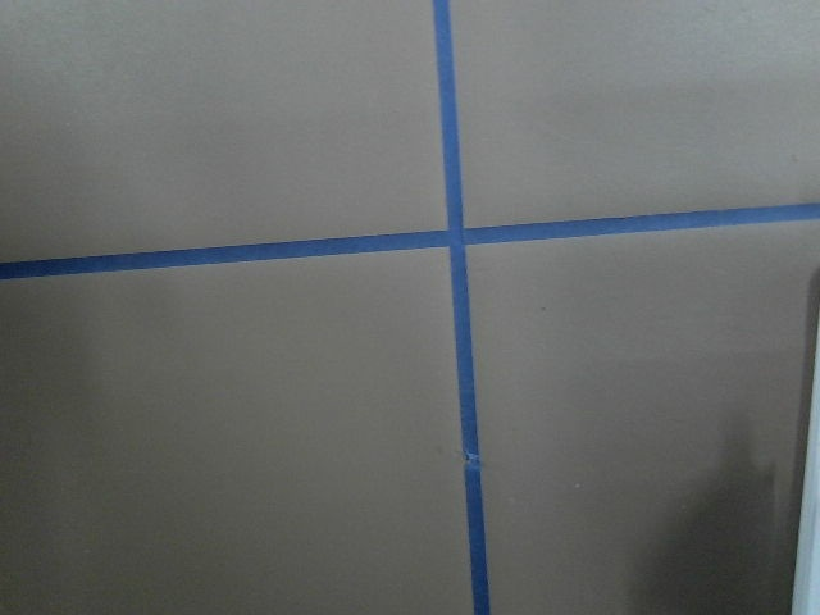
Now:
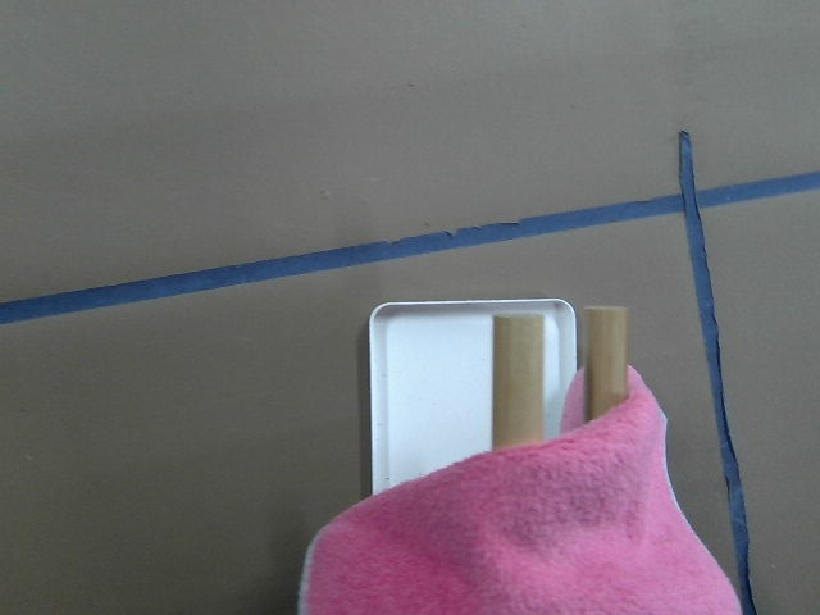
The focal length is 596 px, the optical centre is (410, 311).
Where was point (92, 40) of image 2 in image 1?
[625, 22]
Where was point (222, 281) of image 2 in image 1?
[706, 222]
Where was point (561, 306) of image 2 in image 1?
out of view
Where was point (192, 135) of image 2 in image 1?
[695, 102]
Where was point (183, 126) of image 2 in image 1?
[688, 94]
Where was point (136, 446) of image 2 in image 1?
[625, 348]
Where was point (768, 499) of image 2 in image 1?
out of view
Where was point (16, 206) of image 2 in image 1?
[555, 149]
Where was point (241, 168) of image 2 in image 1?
[730, 131]
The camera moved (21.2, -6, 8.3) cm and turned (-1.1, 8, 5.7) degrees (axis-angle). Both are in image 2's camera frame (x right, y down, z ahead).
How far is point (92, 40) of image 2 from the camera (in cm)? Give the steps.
Same point in image 1: (625, 22)
Lens distortion: small
Corrected for the turn = (625, 22) rotated by (1.1, -8, -5.7) degrees = (508, 3)
Parallax in x = 508 − 92 = 416 px
Pixels from centre = 508 − 410 = 98 px
Depth = (focal length × move right − pixels from centre × move ahead) ÷ parallax = (596 × 21.2 − 98 × 8.3) ÷ 416 = (12635.2 − 813.4) ÷ 416 = 11821.8 ÷ 416 = 28.4 cm
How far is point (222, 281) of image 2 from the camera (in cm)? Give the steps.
Same point in image 1: (706, 222)
Lens distortion: small
Corrected for the turn = (706, 222) rotated by (1.1, -8, -5.7) degrees = (599, 192)
Parallax in x = 599 − 222 = 377 px
Pixels from centre = 599 − 410 = 189 px
Depth = (focal length × move right − pixels from centre × move ahead) ÷ parallax = (596 × 21.2 − 189 × 8.3) ÷ 377 = (12635.2 − 1568.7) ÷ 377 = 11066.5 ÷ 377 = 29.4 cm
